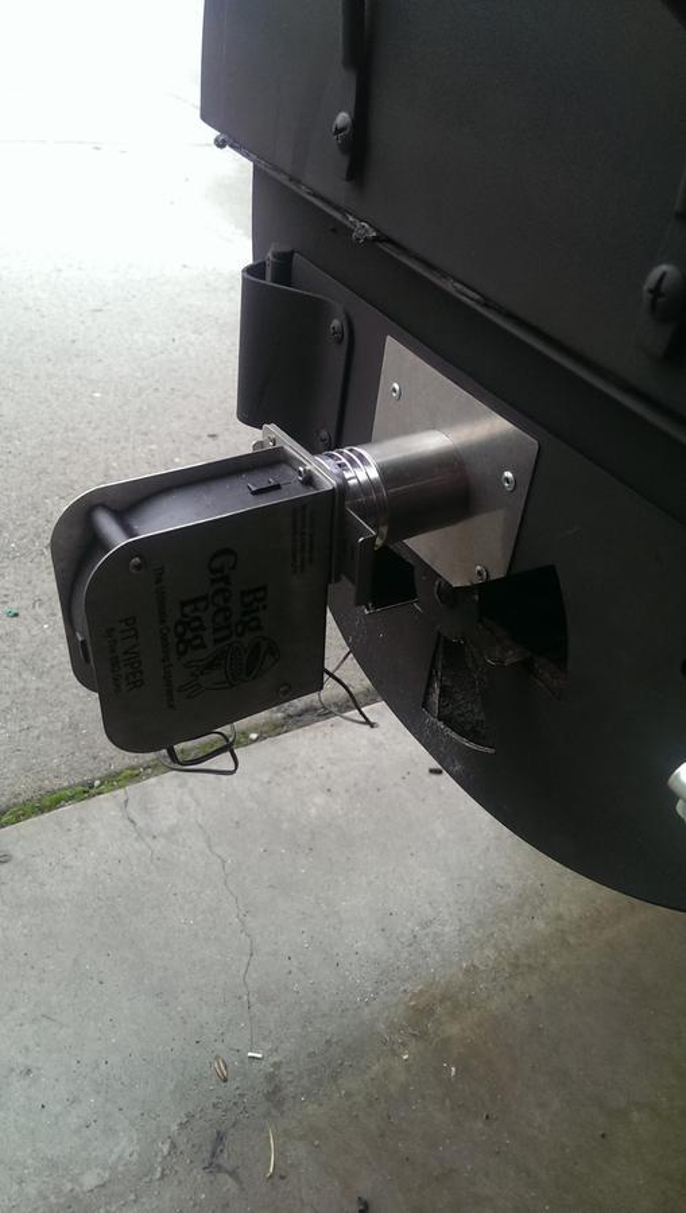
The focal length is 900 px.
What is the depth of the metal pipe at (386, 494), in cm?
34.1
